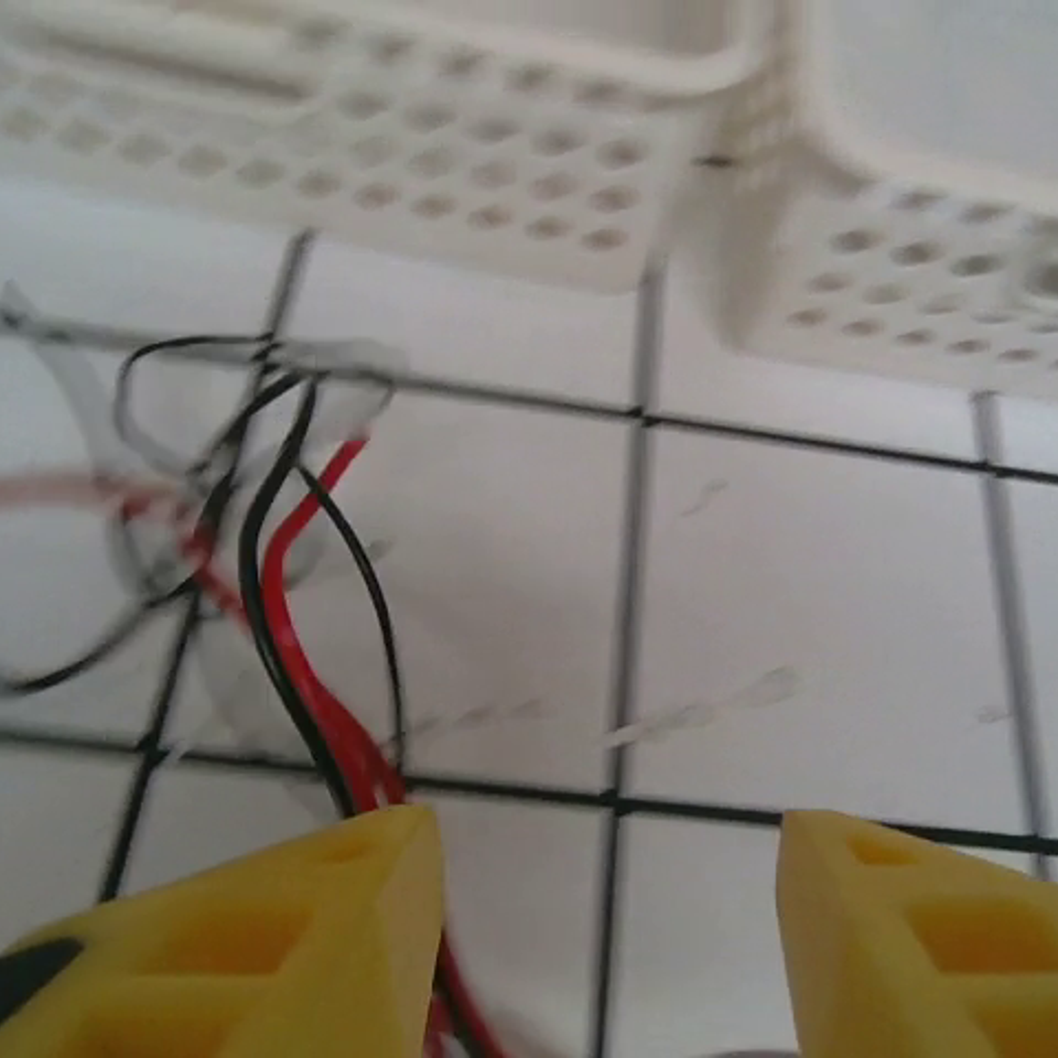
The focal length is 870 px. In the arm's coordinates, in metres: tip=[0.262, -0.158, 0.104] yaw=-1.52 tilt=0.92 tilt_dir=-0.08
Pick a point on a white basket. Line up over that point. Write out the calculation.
White basket: at (519, 137)
Where the gripper would land: (526, 898)
Error right in the picture ~ -0.013 m
Error up in the picture ~ 0.153 m
Picture right, in the arm's axes = (cos(yaw), sin(yaw)) = (cos(-1.52), sin(-1.52)) = (0.051, -0.999)
Picture up, in the arm's axes = (-sin(yaw), cos(yaw)) = (0.999, 0.051)
Move = error right * picture right + error up * picture up = -0.013 * (0.051, -0.999) + 0.153 * (0.999, 0.051) = (0.152, 0.021) m
New position = tip + move = (0.262, -0.158) + (0.152, 0.021) = (0.414, -0.137) m
Length of the move = sqrt(0.152**2 + 0.021**2) = 0.153 m
Lined up already (within 0.02 m)? 0.153 >= 0.02, so no
